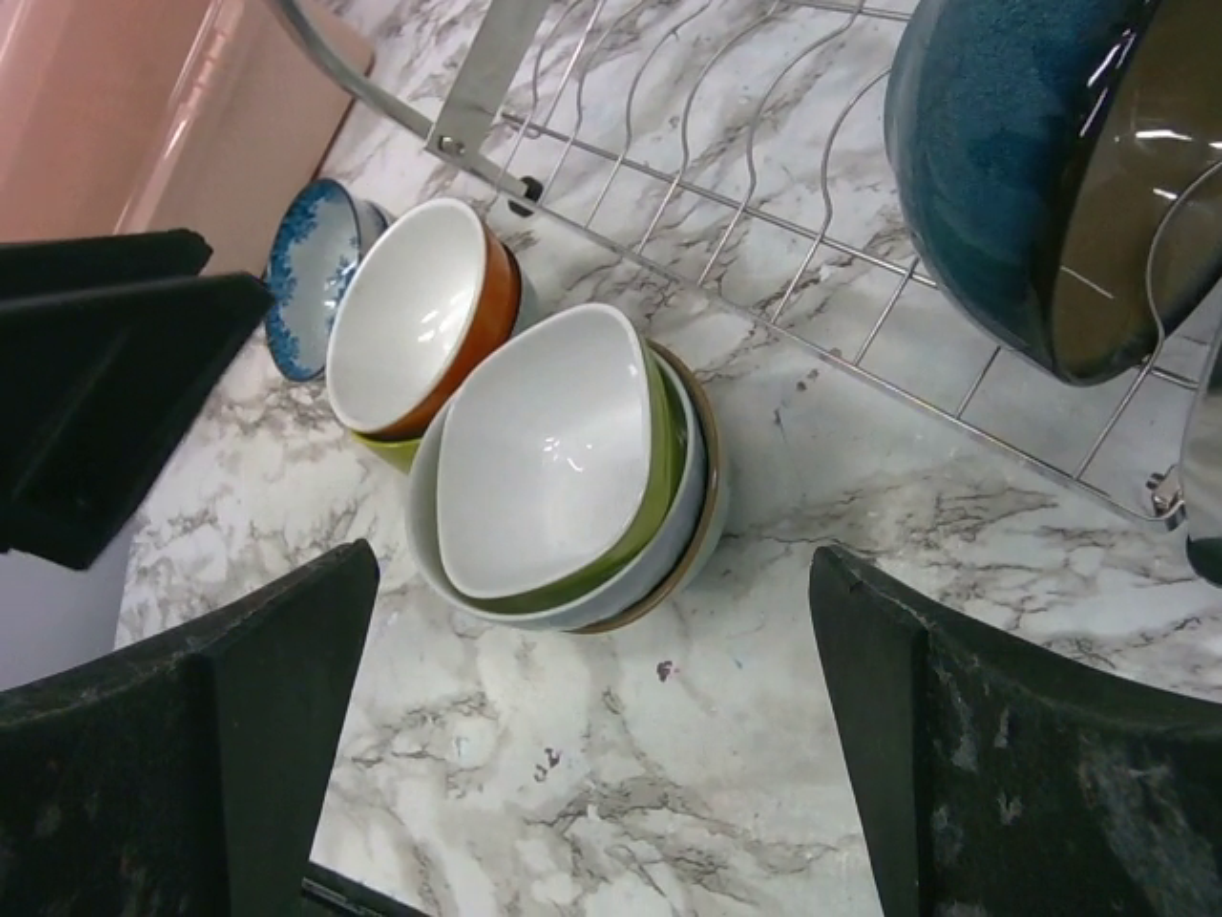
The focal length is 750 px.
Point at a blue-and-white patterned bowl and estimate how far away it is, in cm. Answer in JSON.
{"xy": [329, 230], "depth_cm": 46.8}
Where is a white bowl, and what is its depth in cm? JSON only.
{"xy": [545, 434], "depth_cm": 31.6}
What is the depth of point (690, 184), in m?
0.372
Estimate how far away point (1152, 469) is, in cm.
23.5
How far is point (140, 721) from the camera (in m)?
0.078
